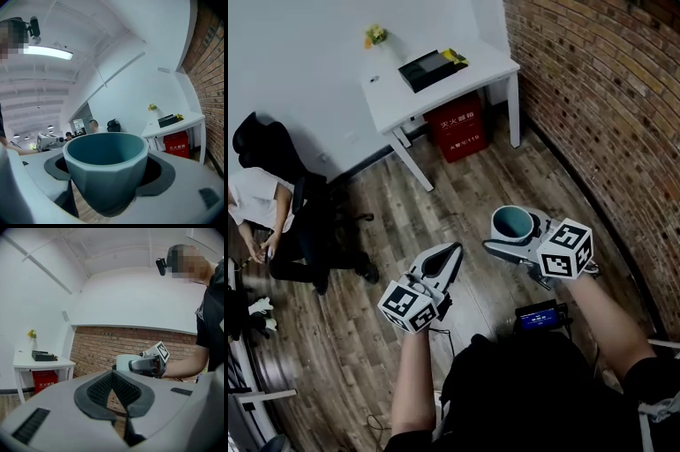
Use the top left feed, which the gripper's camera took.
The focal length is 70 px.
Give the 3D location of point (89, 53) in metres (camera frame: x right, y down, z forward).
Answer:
(-0.694, -1.878, 1.653)

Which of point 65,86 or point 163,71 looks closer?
point 163,71

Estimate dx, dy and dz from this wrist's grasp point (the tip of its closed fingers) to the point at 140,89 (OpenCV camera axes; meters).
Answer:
(0.593, -0.496, 1.141)

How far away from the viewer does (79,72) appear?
231.9cm

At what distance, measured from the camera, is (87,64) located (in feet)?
6.53

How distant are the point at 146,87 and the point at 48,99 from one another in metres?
4.93

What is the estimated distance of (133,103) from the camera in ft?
4.51

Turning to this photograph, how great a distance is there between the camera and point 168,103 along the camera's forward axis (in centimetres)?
98.0

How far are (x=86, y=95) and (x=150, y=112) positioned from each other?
6.745ft

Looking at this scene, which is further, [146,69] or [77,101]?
[77,101]

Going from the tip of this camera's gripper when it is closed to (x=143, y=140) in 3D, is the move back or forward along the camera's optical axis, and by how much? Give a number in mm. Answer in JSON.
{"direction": "back", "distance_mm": 27}

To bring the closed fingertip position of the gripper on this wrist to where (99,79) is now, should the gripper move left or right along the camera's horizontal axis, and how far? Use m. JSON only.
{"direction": "left", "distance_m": 0.335}

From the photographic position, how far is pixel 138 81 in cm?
123.4

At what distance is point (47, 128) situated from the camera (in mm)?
4103

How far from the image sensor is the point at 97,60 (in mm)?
1718

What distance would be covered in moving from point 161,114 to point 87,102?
7.355ft

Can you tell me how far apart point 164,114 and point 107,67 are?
5.537 ft

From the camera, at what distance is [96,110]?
6.911 feet

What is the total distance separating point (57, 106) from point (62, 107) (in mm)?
385

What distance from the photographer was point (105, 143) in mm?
102

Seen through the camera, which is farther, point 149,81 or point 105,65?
point 105,65

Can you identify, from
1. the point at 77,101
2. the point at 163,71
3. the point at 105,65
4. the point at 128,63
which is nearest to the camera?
the point at 163,71

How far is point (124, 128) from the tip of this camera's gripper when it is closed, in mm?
1556

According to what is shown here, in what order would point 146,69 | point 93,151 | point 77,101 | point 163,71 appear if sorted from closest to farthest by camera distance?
1. point 93,151
2. point 163,71
3. point 146,69
4. point 77,101

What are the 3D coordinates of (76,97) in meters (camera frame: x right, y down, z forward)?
(-1.619, -0.676, 2.729)

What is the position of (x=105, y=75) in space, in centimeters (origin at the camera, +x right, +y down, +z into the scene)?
(-17.2, -99.7, 163.6)

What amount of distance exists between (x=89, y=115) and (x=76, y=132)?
1361 millimetres
